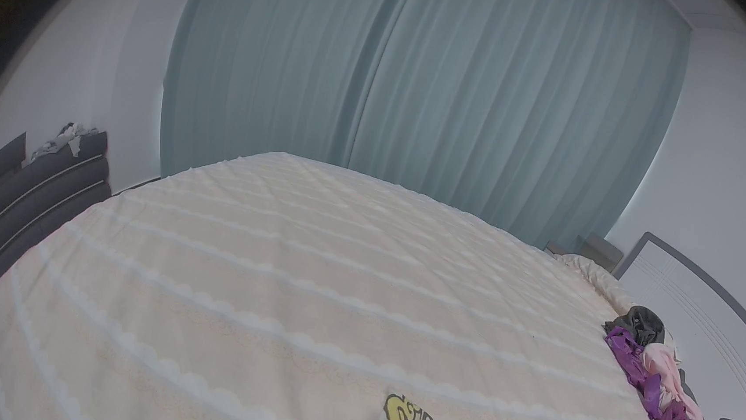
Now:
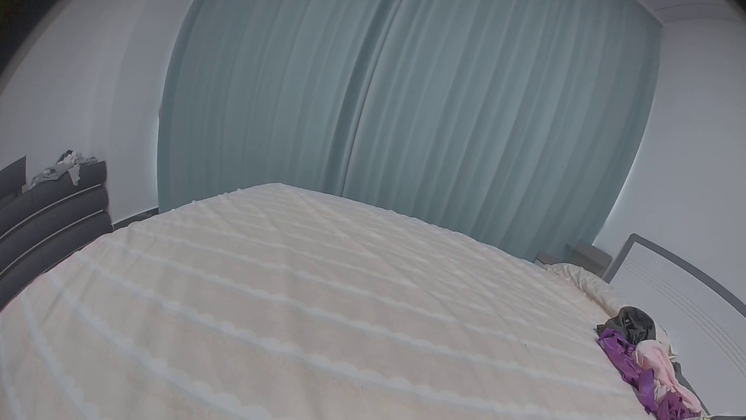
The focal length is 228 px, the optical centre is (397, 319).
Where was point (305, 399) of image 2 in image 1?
[281, 385]
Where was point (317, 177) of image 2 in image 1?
[323, 149]
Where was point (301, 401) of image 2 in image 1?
[276, 387]
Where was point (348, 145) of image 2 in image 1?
[357, 116]
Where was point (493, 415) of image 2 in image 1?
[495, 414]
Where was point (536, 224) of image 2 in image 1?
[549, 211]
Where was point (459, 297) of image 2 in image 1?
[465, 279]
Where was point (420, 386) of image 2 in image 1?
[415, 376]
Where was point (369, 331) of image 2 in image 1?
[362, 310]
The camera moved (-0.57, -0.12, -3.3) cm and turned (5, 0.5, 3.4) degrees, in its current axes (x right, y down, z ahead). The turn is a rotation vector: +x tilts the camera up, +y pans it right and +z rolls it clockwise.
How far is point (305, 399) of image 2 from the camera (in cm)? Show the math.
Match in image 1: (281, 385)
Lens distortion: too large to triangulate
Estimated depth ≈ 18.4 cm
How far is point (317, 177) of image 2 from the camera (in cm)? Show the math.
Match in image 1: (323, 149)
Lens distortion: too large to triangulate
Estimated depth ≈ 114.3 cm
